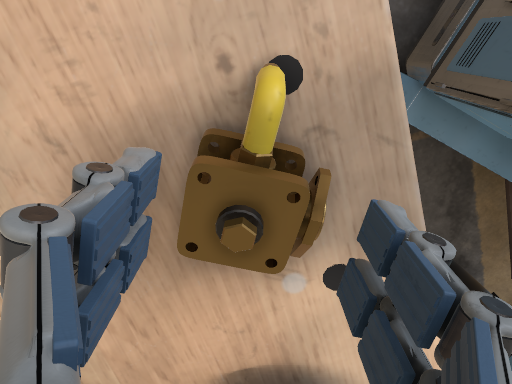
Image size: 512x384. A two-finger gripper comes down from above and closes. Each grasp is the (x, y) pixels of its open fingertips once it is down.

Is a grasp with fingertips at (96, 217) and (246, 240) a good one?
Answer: No

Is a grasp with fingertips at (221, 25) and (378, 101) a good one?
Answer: No

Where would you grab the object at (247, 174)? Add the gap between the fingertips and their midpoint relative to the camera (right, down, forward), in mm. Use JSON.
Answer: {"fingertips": [[171, 150], [328, 185]], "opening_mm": 75, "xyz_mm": [-2, -11, 181]}

